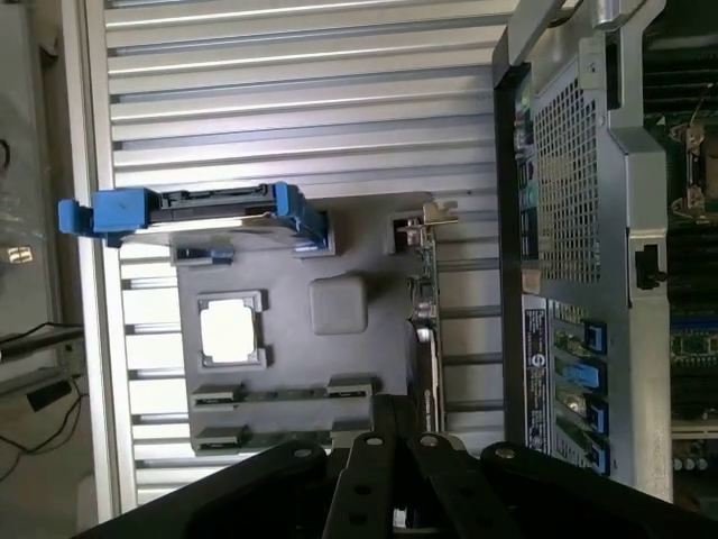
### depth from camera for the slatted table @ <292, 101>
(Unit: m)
around 0.374 meters

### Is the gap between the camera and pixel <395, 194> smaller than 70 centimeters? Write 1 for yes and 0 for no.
1

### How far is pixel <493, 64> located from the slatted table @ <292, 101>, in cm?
around 16.6 centimeters

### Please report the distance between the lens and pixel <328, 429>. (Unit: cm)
around 36.7 centimeters

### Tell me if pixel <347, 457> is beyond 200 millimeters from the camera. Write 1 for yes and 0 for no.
0

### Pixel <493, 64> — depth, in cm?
around 34.7 centimeters

